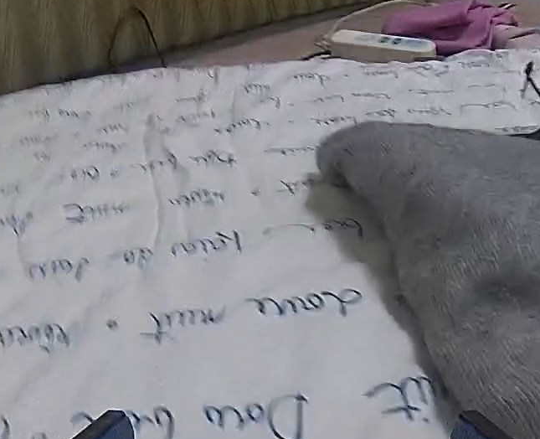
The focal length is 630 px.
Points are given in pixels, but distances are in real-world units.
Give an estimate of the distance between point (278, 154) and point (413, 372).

Around 25 cm.

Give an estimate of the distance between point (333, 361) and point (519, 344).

Around 7 cm.

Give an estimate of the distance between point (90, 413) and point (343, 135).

Around 20 cm.

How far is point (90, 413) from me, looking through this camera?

Depth: 21 cm.

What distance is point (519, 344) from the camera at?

Estimated at 19 cm.

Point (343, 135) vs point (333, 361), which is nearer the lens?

Point (333, 361), I think.

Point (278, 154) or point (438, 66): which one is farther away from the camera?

My answer is point (438, 66).

